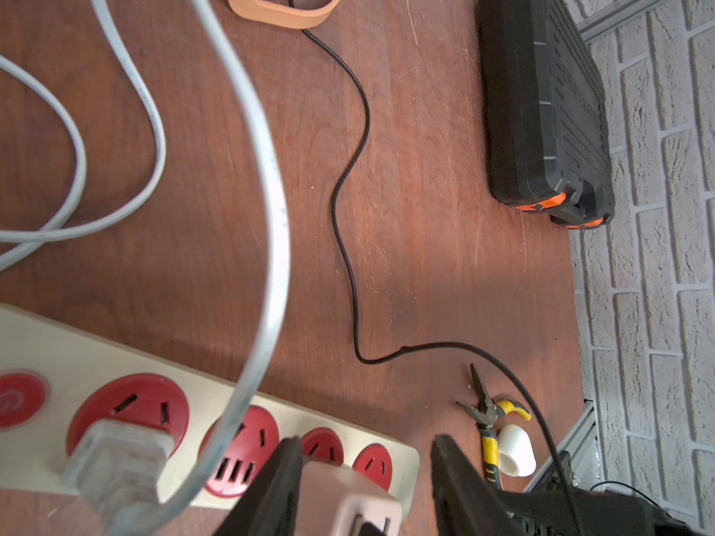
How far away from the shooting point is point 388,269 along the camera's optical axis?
0.815ft

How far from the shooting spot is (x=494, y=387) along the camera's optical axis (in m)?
0.350

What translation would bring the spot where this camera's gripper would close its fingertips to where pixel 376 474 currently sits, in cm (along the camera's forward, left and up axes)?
(9.8, -0.8, -7.3)

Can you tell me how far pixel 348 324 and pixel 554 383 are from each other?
45.5cm

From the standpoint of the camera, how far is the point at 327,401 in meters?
0.201

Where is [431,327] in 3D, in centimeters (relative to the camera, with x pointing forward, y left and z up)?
(28.0, -7.1, -5.3)

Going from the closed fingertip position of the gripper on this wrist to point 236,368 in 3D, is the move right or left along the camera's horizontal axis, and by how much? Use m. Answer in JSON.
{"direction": "left", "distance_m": 0.070}

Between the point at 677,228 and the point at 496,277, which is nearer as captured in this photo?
the point at 496,277

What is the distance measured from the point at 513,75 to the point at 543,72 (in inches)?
1.18

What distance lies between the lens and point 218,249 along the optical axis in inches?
6.50

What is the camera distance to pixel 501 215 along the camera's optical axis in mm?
395

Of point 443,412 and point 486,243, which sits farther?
point 486,243

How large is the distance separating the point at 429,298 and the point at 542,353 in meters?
0.307

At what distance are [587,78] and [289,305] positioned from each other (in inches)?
22.52

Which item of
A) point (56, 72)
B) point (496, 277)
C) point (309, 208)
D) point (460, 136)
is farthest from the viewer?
point (496, 277)

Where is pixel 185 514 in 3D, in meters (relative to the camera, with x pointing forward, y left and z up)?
(0.146, 0.083, -0.112)

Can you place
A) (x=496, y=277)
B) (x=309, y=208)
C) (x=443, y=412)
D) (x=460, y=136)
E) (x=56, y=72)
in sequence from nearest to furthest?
(x=56, y=72) < (x=309, y=208) < (x=443, y=412) < (x=460, y=136) < (x=496, y=277)

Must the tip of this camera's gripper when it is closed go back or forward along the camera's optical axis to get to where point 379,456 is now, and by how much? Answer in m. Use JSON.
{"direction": "forward", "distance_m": 0.100}

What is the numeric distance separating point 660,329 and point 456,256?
526 mm

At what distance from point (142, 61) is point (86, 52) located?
0.020m

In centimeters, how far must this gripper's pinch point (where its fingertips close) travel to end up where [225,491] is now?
8.2

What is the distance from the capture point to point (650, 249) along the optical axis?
54.2 cm

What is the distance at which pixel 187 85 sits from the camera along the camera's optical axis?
16.3 centimetres

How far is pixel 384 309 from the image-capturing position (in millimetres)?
242

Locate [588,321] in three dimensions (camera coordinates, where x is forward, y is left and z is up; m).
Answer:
(0.619, -0.496, -0.109)

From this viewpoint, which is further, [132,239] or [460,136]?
[460,136]

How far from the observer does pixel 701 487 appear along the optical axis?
496 millimetres
